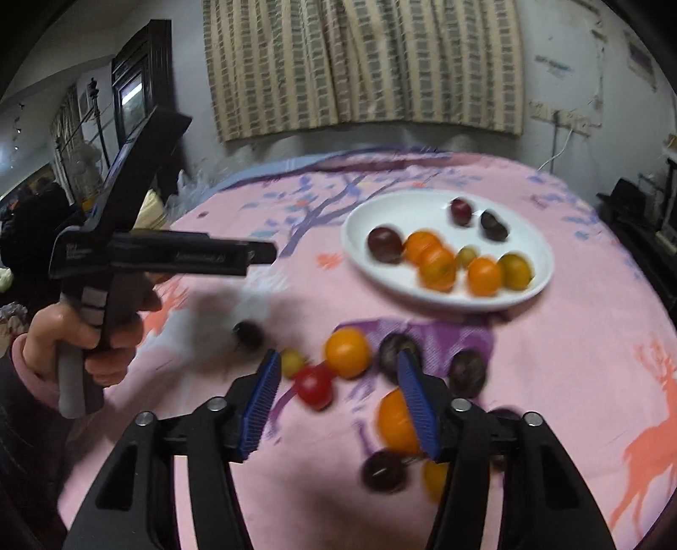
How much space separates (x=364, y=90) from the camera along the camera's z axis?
826mm

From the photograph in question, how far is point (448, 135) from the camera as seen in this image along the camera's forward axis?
90.7 cm

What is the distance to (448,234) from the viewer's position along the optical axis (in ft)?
1.069

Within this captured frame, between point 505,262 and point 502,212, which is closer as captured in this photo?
point 505,262

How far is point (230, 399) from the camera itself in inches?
3.17

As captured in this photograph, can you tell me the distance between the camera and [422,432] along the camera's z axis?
77mm

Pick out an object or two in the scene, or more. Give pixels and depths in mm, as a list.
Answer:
- glossy round white plate (360, 224): 329 mm

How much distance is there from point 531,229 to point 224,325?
1.283 ft

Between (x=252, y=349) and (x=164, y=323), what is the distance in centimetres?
13.5

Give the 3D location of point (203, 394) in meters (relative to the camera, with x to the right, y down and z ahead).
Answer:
(-0.114, 0.089, 0.183)

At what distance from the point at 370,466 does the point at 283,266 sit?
0.806ft

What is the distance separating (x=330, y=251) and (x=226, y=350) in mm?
173

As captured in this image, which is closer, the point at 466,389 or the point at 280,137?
the point at 466,389

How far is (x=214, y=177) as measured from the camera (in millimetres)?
1130

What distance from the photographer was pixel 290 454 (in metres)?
0.145

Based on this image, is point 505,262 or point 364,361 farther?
point 505,262

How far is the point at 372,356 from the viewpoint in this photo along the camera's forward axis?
0.185m

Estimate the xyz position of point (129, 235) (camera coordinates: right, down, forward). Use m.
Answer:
(-0.107, -0.027, 0.099)
